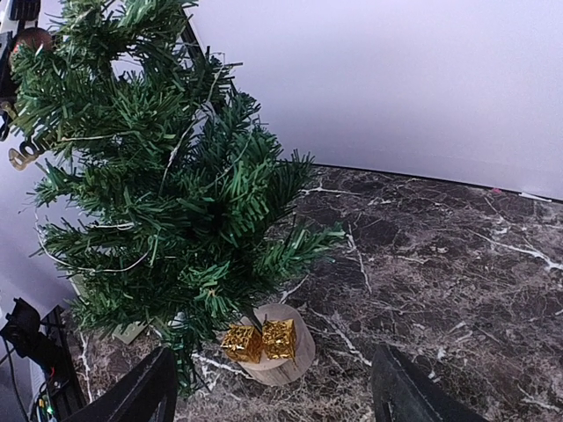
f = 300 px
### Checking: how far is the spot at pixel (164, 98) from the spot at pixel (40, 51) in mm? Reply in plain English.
Measured point to point, the spot at pixel (164, 98) and the spot at pixel (40, 51) are 89 mm apart.

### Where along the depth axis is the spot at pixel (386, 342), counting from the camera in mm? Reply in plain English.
The picture puts the spot at pixel (386, 342) at a depth of 319 mm.

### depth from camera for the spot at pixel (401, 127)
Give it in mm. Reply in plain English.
The spot at pixel (401, 127) appears at a camera distance of 543 mm.

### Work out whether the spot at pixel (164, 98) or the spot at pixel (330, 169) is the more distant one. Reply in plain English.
As for the spot at pixel (164, 98) and the spot at pixel (330, 169), the farther away is the spot at pixel (330, 169).

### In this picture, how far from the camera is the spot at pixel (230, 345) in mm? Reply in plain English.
Judging by eye, the spot at pixel (230, 345) is 295 mm from the camera.

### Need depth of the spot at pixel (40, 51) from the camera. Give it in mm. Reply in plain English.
The z-distance from the camera to the spot at pixel (40, 51) is 125 mm.

